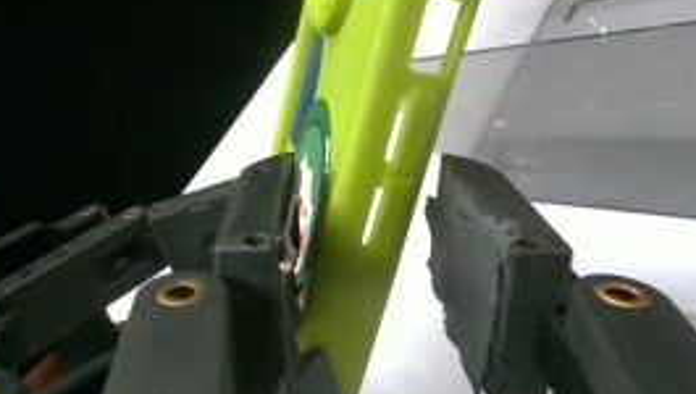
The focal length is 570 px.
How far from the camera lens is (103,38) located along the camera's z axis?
0.93 metres

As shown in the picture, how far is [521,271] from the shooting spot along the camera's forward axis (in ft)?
0.25

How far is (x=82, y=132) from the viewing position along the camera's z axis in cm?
92.7

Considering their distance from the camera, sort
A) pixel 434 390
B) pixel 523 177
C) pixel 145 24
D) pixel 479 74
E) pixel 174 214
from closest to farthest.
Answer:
pixel 174 214 < pixel 479 74 < pixel 434 390 < pixel 523 177 < pixel 145 24

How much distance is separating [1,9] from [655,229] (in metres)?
0.94

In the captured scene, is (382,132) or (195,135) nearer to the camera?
(382,132)

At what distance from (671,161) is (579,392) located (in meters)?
0.21

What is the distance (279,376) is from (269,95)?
47.7cm

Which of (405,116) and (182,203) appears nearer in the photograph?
(405,116)

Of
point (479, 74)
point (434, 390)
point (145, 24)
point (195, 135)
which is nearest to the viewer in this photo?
point (479, 74)

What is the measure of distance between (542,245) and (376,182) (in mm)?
32

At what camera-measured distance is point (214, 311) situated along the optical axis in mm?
64

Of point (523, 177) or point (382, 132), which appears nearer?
point (382, 132)

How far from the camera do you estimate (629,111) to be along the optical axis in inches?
7.60

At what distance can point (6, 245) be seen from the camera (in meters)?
0.16

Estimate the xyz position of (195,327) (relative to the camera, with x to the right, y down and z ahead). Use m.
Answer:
(-0.017, 0.014, 0.062)

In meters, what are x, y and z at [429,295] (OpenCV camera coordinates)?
(0.038, 0.047, 0.280)

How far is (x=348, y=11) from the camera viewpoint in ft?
0.38

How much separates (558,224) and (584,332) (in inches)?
8.06

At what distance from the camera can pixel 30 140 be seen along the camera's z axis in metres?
0.88

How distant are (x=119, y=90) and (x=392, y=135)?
3.163 ft

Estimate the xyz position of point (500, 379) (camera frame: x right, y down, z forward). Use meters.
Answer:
(0.021, 0.025, 0.082)

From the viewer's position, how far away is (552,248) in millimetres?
75
